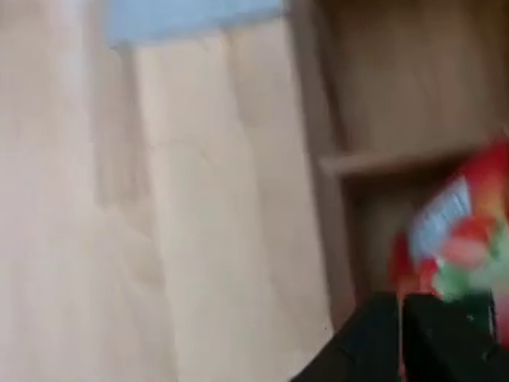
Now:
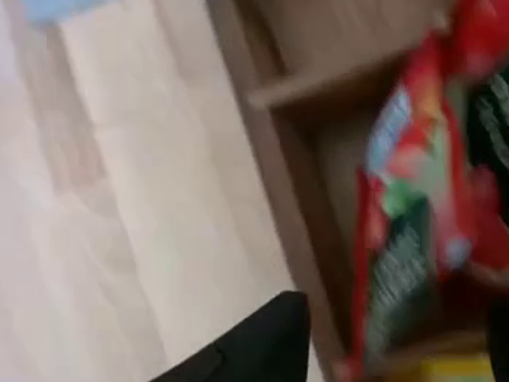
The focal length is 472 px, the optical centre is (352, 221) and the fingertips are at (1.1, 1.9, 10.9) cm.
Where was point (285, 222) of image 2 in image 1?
[338, 282]
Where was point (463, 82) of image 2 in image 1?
out of view
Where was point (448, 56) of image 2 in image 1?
out of view
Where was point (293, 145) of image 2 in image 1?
[350, 211]
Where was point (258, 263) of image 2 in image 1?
[286, 304]
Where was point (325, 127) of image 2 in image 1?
[375, 197]
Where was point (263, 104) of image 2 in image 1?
[333, 170]
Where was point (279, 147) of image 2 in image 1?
[342, 214]
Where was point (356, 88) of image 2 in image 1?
[418, 174]
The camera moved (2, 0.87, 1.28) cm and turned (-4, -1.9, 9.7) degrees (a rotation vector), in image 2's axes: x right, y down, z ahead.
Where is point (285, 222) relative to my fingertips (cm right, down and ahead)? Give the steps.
Match in image 1: (338, 282)
Lens distortion: small
Without the rotation = (338, 282) rotated by (4, 1.9, -9.7) degrees = (361, 249)
Parallax in x = 361 - 285 = 76 px
Pixels from centre = 361 - 352 = 9 px
Depth = (focal length · move right - pixels from centre · move ahead) / parallax = (472 · 2 - 9 · 1.28) / 76 = (944 - 11.52) / 76 = 932.48 / 76 = 12.3 cm
Right of the camera = (x - centre x) · depth / focal length = (285 - 352) · 12.3 / 472 = -1.7 cm
Down from the camera = (y - centre y) · depth / focal length = (222 - 221) · 12.3 / 472 = 0.0 cm
Offset = (right, down, depth) - fingertips = (-1.7, 0.0, 12.3) - (1.1, 1.9, 10.9) = (-2.8, -1.9, 1.4) cm
Between the fingers? no
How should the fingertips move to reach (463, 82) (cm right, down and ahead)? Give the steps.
Match in image 1: out of view, so can't triangulate
Depth ≈ 9.8 cm
Right of the camera = (x - centre x) · depth / focal length = (463 - 352) · 9.8 / 472 = 2.3 cm
Down from the camera = (y - centre y) · depth / focal length = (82 - 221) · 9.8 / 472 = -2.9 cm
Offset = (right, down, depth) - fingertips = (2.3, -2.9, 9.8) - (1.1, 1.9, 10.9) = (1.2, -4.8, -1.1) cm
Between the fingers? no
